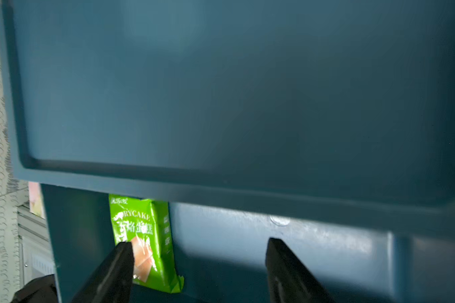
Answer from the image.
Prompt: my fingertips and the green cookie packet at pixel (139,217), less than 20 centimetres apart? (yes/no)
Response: yes

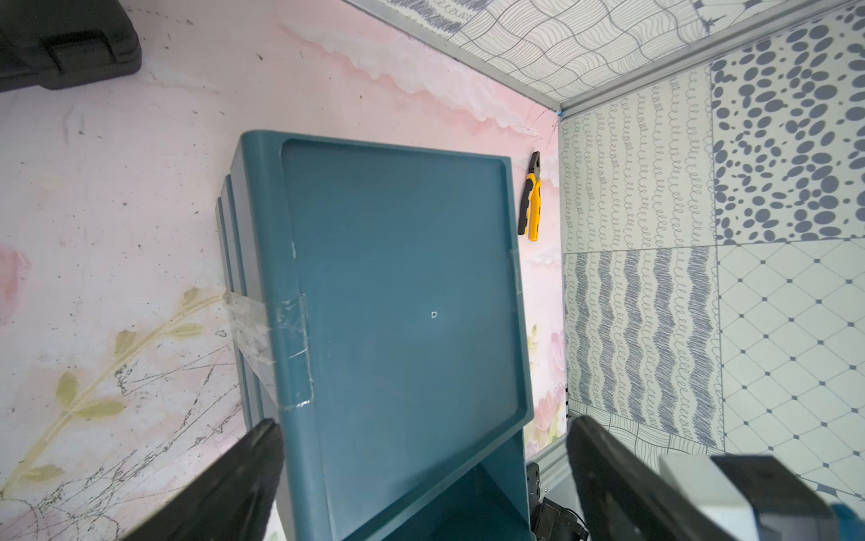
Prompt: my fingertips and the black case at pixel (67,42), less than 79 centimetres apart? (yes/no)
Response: yes

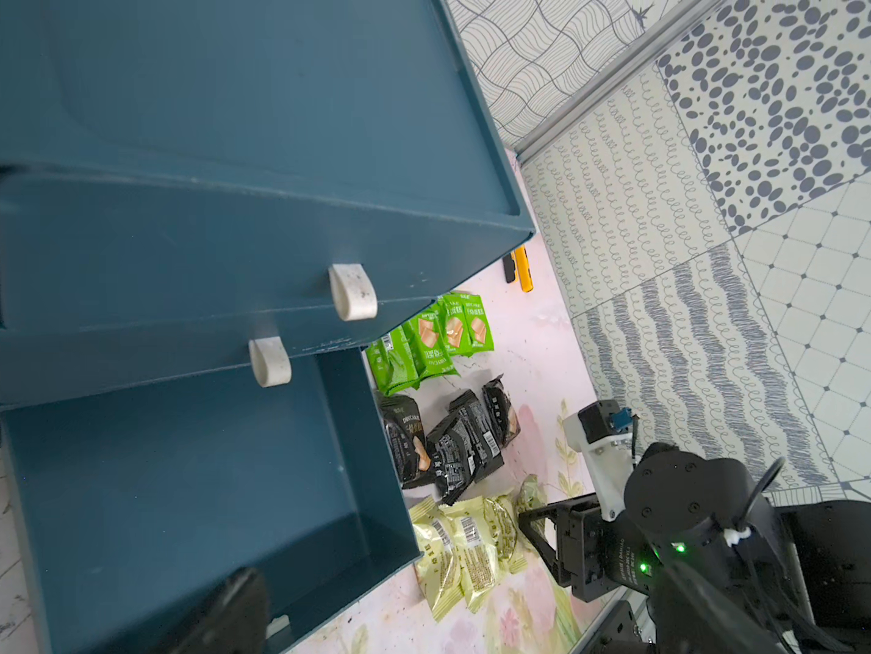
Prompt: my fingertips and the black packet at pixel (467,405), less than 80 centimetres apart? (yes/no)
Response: yes

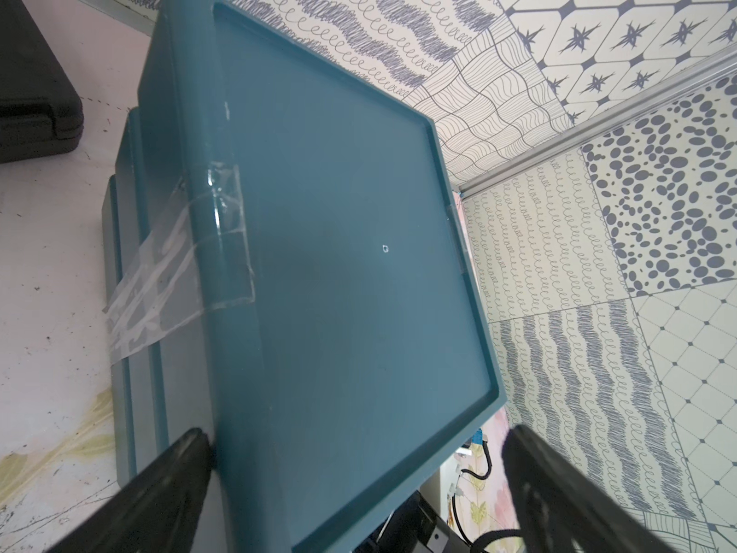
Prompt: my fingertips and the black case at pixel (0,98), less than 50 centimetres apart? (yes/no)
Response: yes

